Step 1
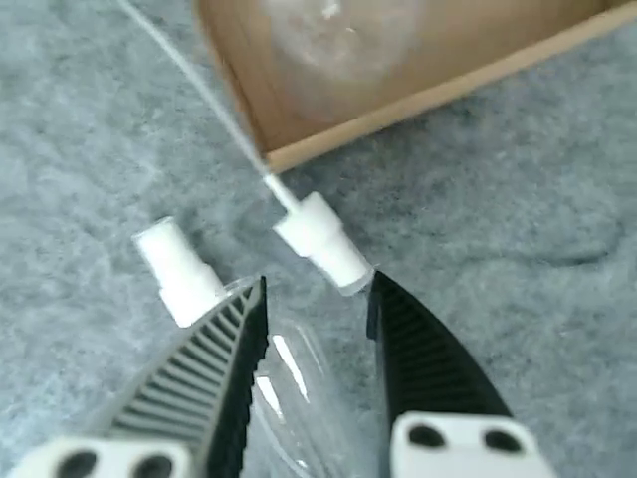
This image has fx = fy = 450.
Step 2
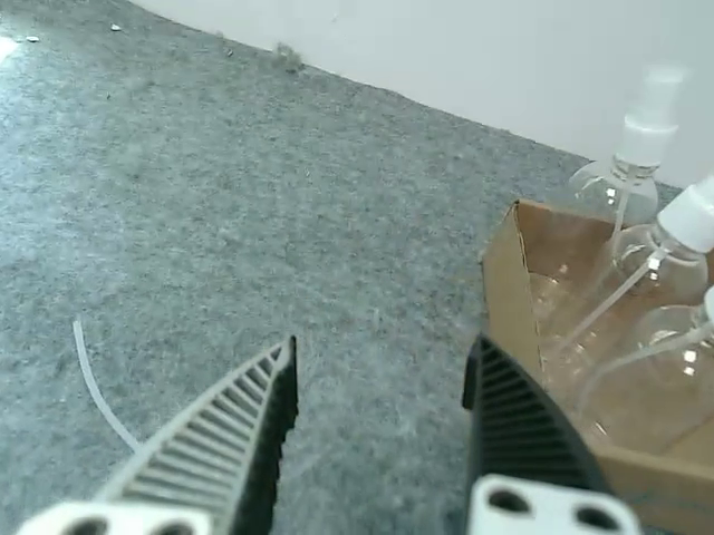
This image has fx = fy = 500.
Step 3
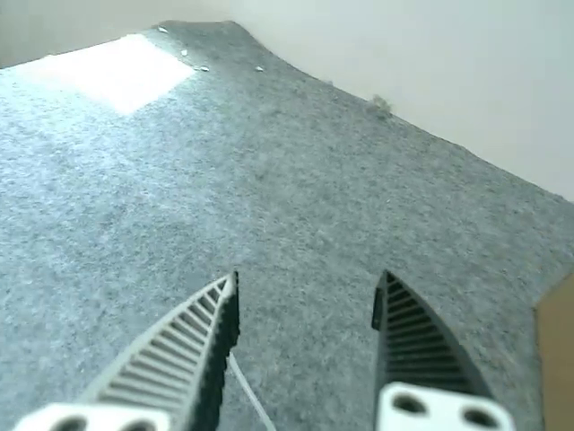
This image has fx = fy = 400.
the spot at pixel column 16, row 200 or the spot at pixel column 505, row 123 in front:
The spot at pixel column 16, row 200.
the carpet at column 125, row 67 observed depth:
42.2 centimeters.
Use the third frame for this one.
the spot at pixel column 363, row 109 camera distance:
46.7 centimeters.
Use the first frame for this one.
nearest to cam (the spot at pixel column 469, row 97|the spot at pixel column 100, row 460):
The spot at pixel column 100, row 460.
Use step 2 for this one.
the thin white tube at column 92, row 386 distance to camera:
21.9 centimeters.
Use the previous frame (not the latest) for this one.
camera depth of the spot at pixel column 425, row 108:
45.0 centimeters.
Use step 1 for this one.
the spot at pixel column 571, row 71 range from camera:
19.3 centimeters.
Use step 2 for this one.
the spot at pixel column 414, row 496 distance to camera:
21.2 centimeters.
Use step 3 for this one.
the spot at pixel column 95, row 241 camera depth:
25.7 centimeters.
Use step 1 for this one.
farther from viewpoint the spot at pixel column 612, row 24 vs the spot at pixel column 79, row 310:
The spot at pixel column 79, row 310.
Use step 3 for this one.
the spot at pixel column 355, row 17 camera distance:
44.5 centimeters.
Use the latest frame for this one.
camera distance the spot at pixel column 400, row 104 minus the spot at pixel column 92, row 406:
38.9 centimeters.
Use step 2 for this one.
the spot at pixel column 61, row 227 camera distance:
27.7 centimeters.
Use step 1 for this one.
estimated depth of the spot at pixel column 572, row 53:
19.2 centimeters.
